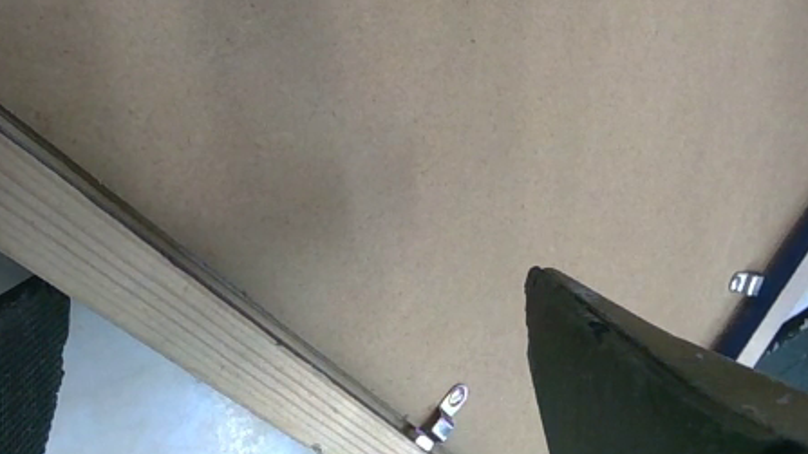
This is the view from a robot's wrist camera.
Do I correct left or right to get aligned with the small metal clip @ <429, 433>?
The answer is right.

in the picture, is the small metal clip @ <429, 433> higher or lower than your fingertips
The small metal clip @ <429, 433> is lower in the picture.

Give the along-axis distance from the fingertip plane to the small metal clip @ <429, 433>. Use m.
Approximately 0.008 metres.

